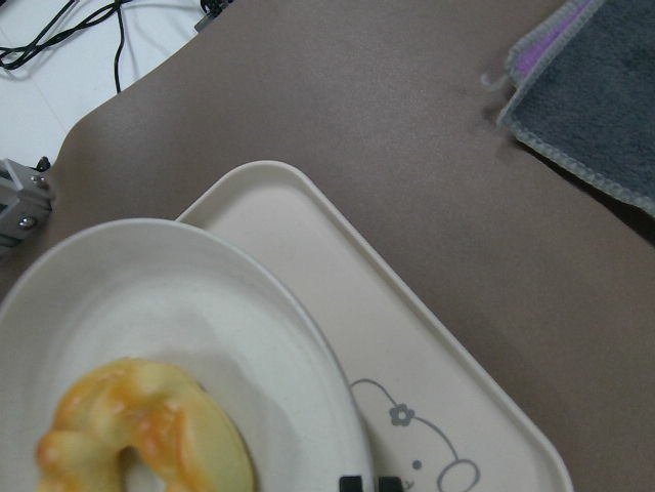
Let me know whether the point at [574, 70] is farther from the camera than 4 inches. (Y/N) Y.
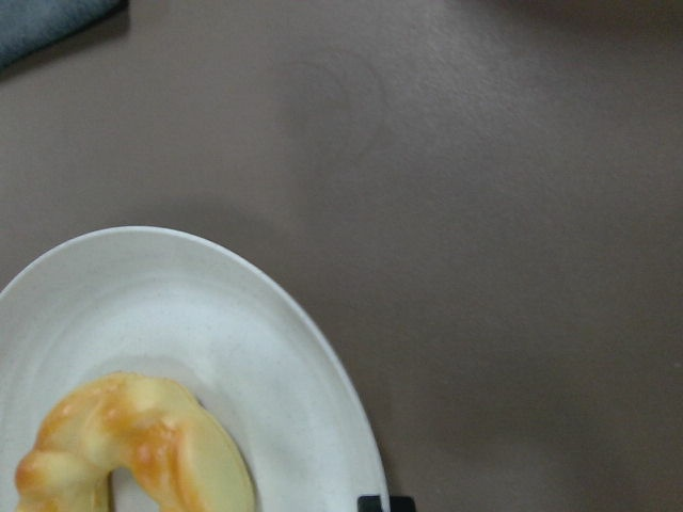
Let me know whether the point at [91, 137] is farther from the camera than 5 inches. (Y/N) Y.
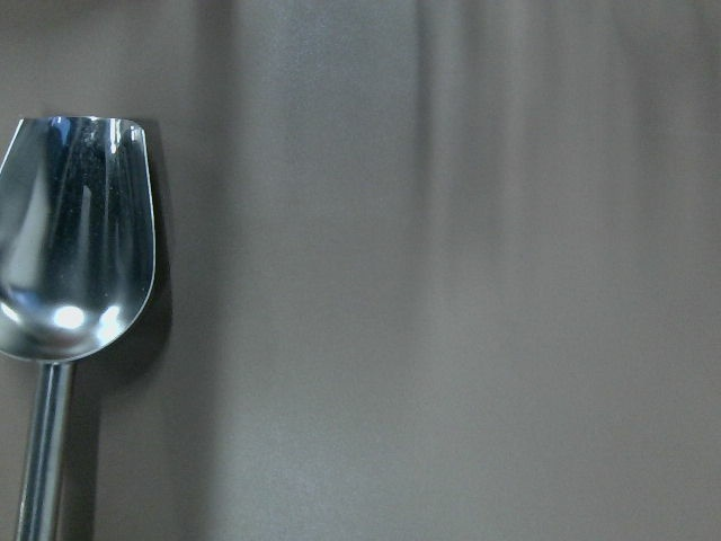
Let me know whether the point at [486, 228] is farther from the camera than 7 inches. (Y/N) Y.
